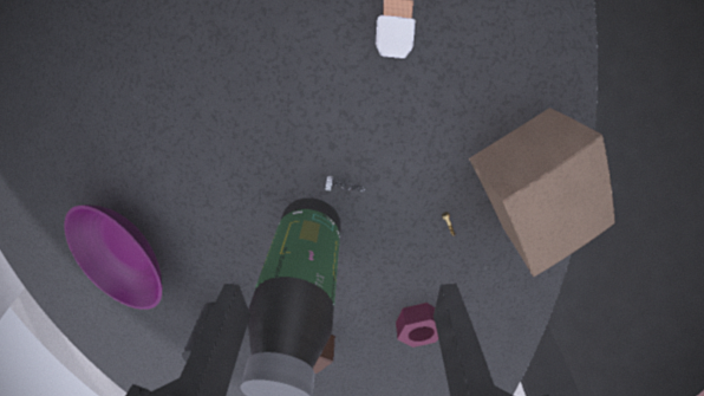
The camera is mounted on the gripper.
The bottle near (293, 305) and the point at (200, 184): how much farther off is the second one? Use a full sentence.

The depth of the point at (200, 184) exceeds that of the bottle near (293, 305) by 76 mm.

Compute the depth of the plug near (396, 28) in camera coordinates. Use a full sentence.

From the lens, the plug near (396, 28) is about 135 mm away.

What is the distance between the camera and the nut near (417, 319)? Use a full sentence.

The z-distance from the camera to the nut near (417, 319) is 241 mm.

Is the bowl near (113, 255) nearer the camera than the bolt near (343, 184) is?

Nope

Find the distance between the nut near (417, 319) and the plug near (396, 28). Use a full sentence.

The actual distance between the nut near (417, 319) and the plug near (396, 28) is close to 219 mm.

dist the bowl near (113, 255) to the box near (548, 187)? Use a full sentence.

A string stretched from the bowl near (113, 255) to the box near (548, 187) would measure 363 mm.

Please tell me the depth of the box near (548, 187) as seen from the camera. Use a full sentence.

The box near (548, 187) has a depth from the camera of 133 mm.

